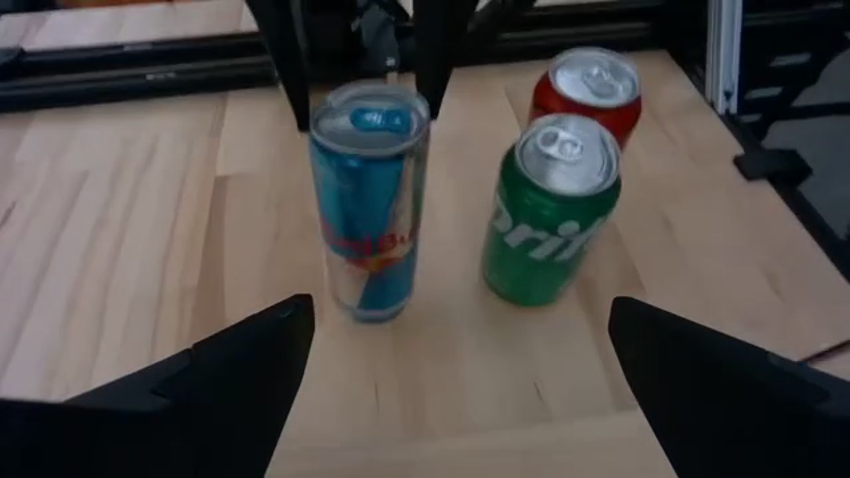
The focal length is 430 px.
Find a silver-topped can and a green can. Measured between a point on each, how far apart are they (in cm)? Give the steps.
Silver-topped can: at (369, 125), depth ≈ 18.0 cm
Green can: at (559, 170), depth ≈ 21.2 cm
Offset across the image ≈ 9.0 cm
Depth offset = 21.2 − 18.0 = 3.2 cm
Straight-line distance = √(offset across the image² + depth offset²) = √(9.0² + 3.2²) = 9.6 cm
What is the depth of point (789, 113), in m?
0.556
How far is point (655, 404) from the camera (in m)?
0.090
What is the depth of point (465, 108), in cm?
41.9
